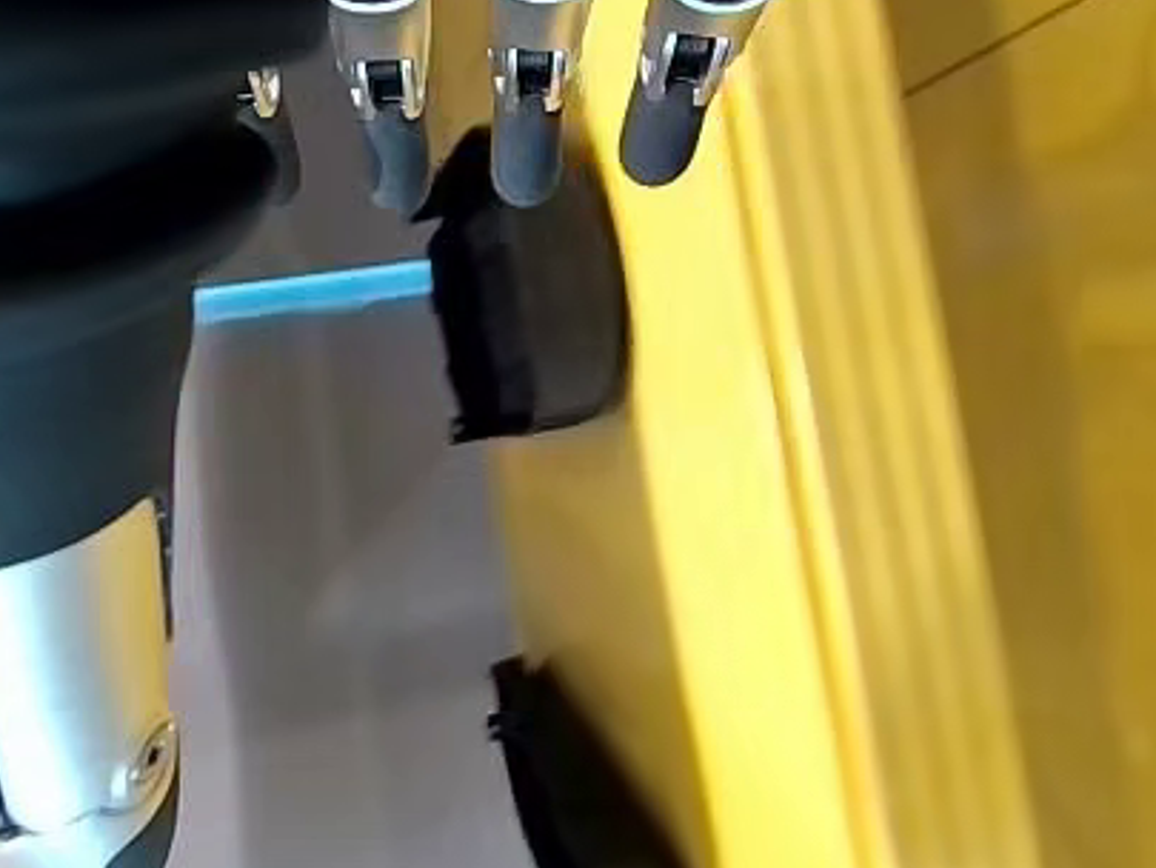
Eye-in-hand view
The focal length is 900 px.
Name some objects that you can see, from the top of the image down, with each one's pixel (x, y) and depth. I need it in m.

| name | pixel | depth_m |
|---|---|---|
| black plastic part | [660, 138] | 0.156 |
| black plastic part | [526, 144] | 0.169 |
| black plastic part | [401, 169] | 0.173 |

